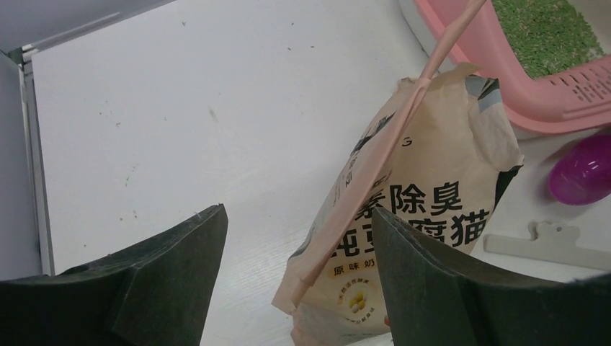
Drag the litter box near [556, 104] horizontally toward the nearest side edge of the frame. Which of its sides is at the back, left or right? left
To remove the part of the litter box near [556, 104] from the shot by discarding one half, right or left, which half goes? right
